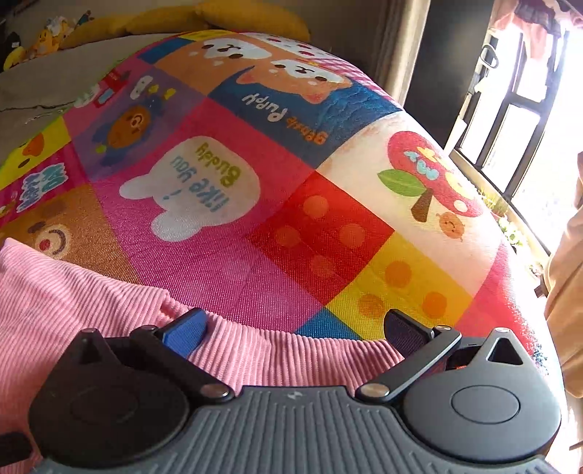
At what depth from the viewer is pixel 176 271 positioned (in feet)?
0.66

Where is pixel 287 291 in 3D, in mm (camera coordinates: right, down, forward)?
(-6, 36, 209)

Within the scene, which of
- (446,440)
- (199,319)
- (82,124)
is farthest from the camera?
(82,124)

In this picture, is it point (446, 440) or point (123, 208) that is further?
point (123, 208)

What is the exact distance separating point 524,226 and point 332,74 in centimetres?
220.1

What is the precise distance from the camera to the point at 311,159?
0.26 meters

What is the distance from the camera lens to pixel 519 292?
19.8 cm

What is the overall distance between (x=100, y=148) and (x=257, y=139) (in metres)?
0.26

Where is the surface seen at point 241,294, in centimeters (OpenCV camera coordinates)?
(-4.0, 3.6, 19.9)

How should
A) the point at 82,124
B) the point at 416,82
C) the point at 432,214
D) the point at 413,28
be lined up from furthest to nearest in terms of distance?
the point at 416,82, the point at 413,28, the point at 82,124, the point at 432,214

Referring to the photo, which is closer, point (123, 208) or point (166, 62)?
point (123, 208)

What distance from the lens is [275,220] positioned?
25.2cm

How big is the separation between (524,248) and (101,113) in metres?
2.27

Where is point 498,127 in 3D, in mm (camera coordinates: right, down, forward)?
(2176, -1262, 2096)

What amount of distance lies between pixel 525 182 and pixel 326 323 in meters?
2.67

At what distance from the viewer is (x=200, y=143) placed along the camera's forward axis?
0.29m

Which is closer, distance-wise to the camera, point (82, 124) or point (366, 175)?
point (366, 175)

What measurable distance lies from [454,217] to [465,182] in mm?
83

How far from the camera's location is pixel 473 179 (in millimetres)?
2318

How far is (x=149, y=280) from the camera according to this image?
18.7 centimetres

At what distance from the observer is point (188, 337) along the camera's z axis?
0.352ft

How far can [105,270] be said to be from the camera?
0.18m

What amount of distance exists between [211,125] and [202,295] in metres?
0.21
